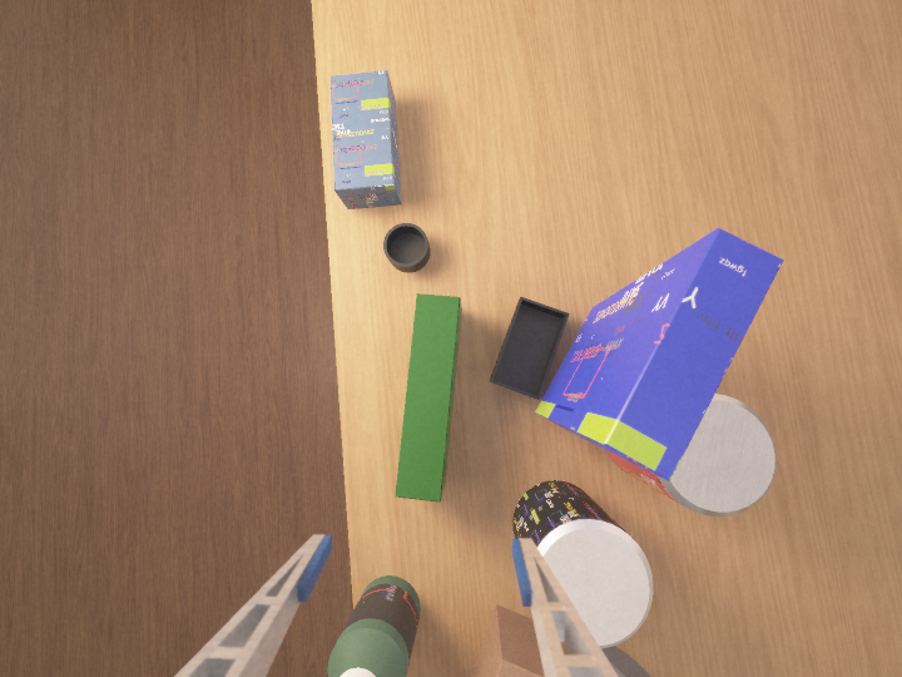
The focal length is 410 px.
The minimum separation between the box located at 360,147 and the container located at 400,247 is 1.1 in.
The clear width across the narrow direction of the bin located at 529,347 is 1.5 in.
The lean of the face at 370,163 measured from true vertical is 90 deg.
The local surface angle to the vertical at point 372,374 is 90 deg.
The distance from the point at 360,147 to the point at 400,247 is 3.6 in.
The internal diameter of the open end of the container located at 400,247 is 1.4 in.
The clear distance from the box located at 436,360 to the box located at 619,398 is 2.9 in.
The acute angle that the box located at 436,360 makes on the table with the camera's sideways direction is 84 deg.
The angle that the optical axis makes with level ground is 83 deg.
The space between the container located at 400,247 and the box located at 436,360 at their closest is 1.3 in.
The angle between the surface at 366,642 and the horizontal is 58 deg.
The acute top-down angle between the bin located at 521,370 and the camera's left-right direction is 70 deg.
